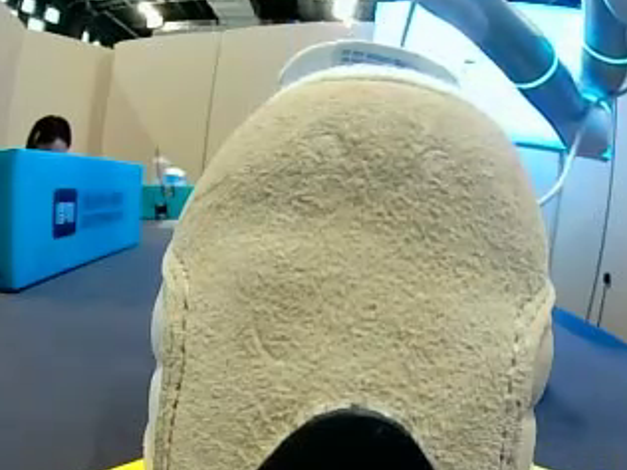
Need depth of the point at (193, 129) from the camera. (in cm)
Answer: Approximately 246.2 cm.
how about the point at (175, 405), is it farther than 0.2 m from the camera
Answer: No.
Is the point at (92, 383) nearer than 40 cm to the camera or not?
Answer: Yes.
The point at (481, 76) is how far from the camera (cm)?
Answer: Approximately 155.0 cm.
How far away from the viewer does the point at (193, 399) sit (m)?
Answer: Approximately 0.067 m.
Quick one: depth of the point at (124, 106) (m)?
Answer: Approximately 2.558 m.
